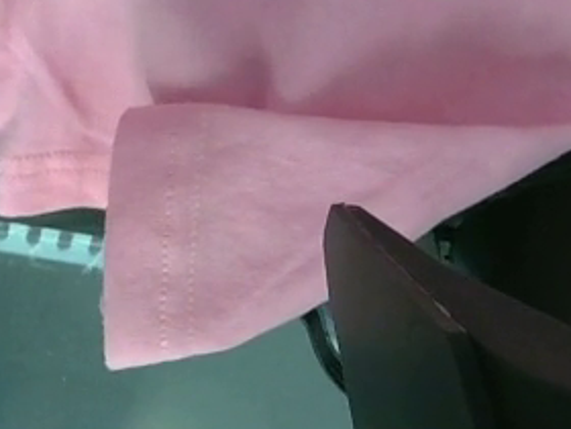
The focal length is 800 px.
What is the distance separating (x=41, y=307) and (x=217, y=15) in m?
0.17

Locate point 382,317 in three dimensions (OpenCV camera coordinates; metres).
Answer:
(0.013, 0.014, 0.117)

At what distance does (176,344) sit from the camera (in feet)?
0.62

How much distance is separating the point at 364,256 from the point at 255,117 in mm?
70

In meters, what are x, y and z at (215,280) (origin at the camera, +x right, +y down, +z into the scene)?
(-0.017, 0.015, 0.187)

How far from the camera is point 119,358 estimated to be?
193 mm

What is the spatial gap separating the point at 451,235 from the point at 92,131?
0.383ft

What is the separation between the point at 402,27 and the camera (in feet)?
0.68

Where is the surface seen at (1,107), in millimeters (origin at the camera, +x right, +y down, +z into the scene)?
(-78, -29, 209)

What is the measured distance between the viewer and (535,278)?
22.1 centimetres

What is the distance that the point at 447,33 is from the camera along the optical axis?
0.692 ft

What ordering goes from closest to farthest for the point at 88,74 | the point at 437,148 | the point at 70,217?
the point at 88,74 < the point at 437,148 < the point at 70,217

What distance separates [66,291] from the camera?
0.31 metres

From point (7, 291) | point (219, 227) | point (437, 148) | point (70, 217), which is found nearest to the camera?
point (219, 227)

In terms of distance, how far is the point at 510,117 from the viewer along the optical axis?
0.23m

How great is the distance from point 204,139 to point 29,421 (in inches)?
10.79

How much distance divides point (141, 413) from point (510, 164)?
23.4 centimetres

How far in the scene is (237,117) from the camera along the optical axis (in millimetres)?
183

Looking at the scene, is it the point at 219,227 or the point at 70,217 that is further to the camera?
the point at 70,217

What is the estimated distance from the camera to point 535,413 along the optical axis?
0.235 feet

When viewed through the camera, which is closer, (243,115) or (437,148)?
(243,115)
